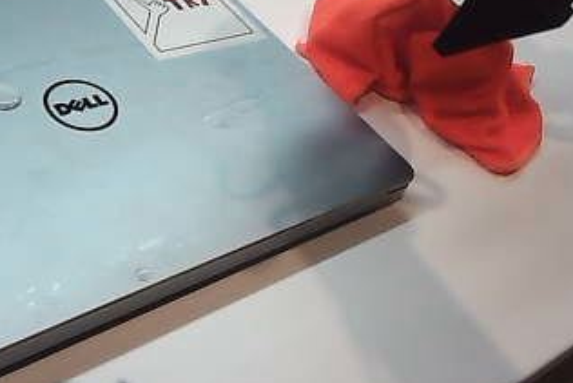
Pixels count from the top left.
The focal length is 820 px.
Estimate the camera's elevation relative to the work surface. Approximately 0.309 metres.
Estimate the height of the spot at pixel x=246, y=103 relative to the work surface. Approximately 0.020 metres.
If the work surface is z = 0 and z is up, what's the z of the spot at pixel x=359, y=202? Approximately 0.017 metres.
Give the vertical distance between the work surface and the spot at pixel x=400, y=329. Approximately 0.000 metres.
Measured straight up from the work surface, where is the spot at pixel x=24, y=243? Approximately 0.019 metres.
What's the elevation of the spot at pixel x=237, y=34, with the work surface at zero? Approximately 0.020 metres.
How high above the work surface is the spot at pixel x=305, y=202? Approximately 0.020 metres.
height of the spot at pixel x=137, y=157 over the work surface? Approximately 0.020 metres.
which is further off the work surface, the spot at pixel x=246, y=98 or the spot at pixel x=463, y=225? The spot at pixel x=246, y=98.
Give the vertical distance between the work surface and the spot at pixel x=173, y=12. Approximately 0.020 metres.
